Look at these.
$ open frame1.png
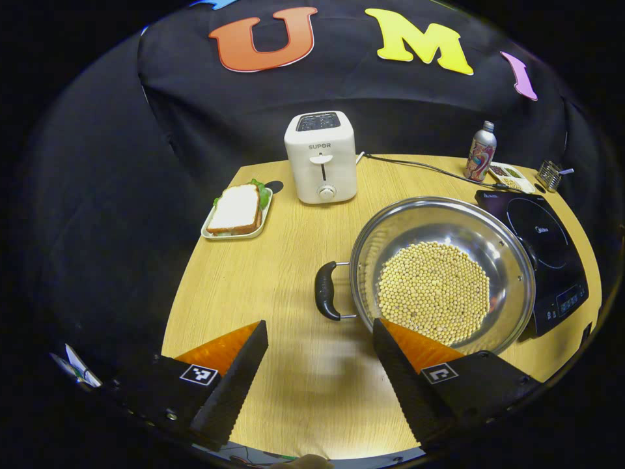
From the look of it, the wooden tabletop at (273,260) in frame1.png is 33 centimeters from the camera.
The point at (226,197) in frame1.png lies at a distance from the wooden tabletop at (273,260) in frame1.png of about 20 centimeters.
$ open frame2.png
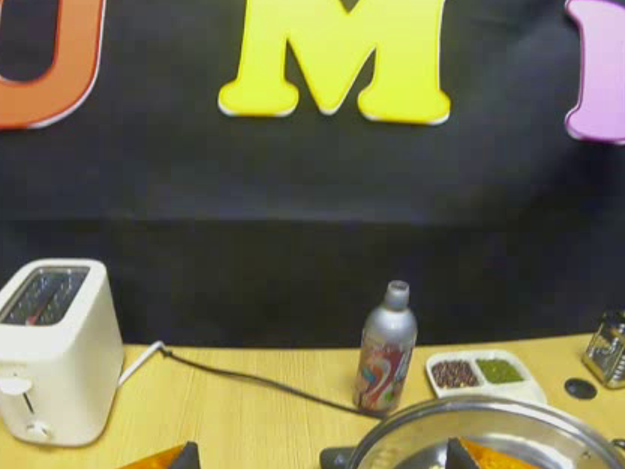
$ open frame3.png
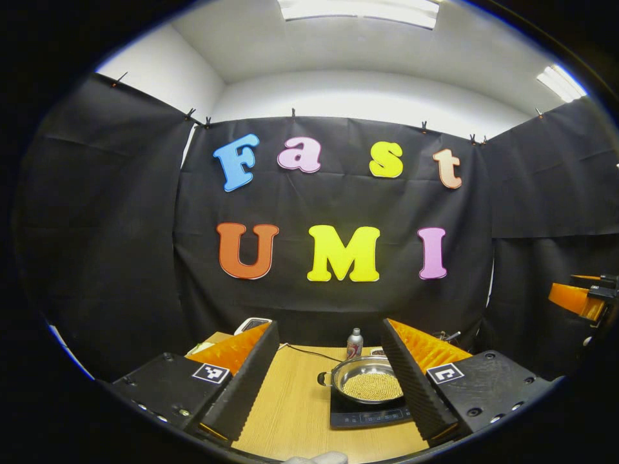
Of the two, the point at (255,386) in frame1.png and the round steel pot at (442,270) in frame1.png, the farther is the round steel pot at (442,270) in frame1.png.
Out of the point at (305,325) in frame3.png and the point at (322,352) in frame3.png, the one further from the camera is the point at (305,325) in frame3.png.
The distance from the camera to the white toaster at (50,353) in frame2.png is 36 centimeters.
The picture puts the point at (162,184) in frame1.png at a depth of 56 centimeters.
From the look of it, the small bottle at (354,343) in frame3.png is 65 centimeters from the camera.
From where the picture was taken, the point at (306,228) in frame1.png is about 37 centimeters away.
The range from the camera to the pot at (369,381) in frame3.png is 46 centimeters.
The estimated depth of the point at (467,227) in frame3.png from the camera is 92 centimeters.
